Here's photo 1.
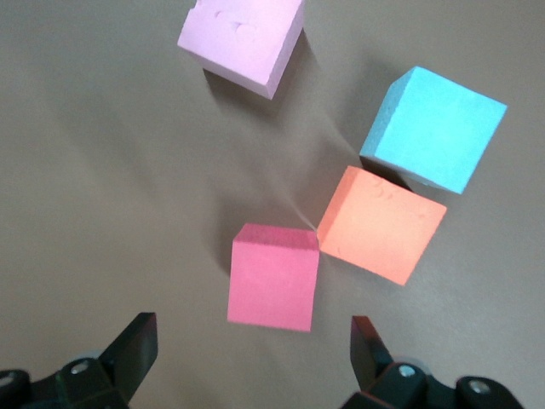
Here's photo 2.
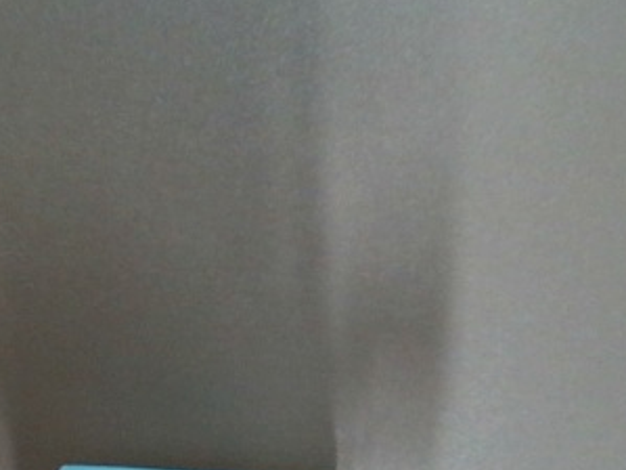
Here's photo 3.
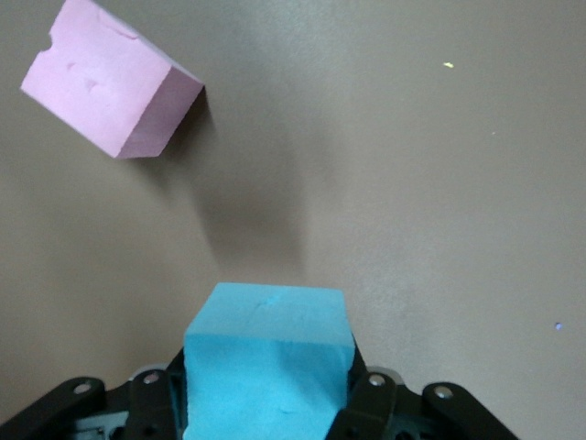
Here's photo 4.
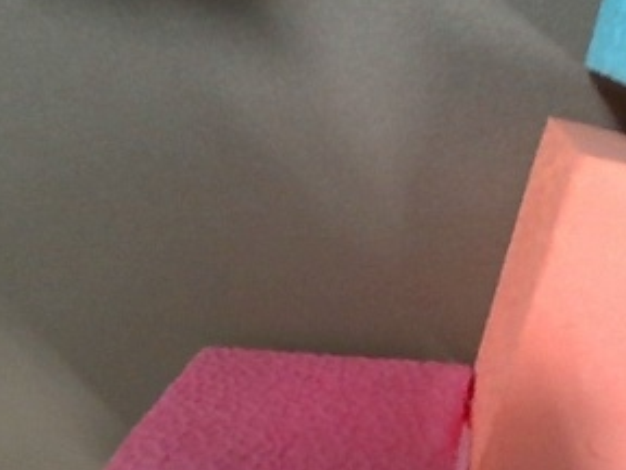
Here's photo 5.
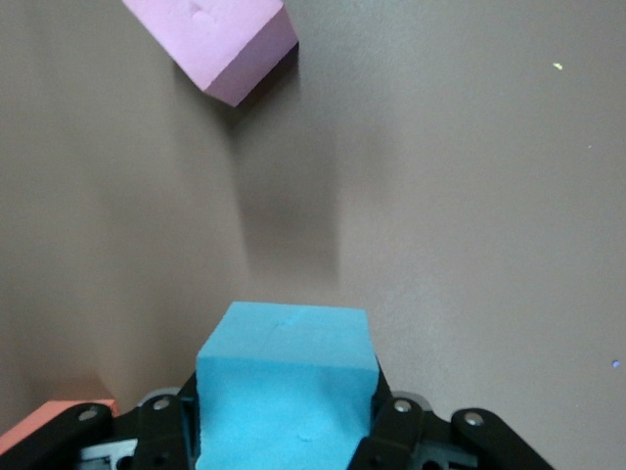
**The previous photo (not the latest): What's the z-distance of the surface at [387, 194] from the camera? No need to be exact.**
around 18 cm

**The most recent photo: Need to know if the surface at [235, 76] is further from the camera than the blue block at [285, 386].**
yes

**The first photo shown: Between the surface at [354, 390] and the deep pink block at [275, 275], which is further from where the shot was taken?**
the surface at [354, 390]

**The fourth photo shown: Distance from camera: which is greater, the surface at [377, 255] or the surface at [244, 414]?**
the surface at [377, 255]

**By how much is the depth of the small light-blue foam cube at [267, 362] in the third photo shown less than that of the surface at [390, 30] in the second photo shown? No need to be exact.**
5 cm

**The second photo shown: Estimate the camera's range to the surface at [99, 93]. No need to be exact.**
around 17 cm

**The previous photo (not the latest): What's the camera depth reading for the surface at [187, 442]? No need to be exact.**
around 14 cm

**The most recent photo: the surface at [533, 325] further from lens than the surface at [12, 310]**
no

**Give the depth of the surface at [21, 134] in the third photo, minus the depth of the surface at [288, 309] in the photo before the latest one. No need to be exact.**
6 cm

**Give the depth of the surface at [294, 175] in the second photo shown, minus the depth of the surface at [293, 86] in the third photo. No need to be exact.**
-6 cm

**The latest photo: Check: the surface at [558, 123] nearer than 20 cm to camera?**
no

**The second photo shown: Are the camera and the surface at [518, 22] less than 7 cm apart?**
no

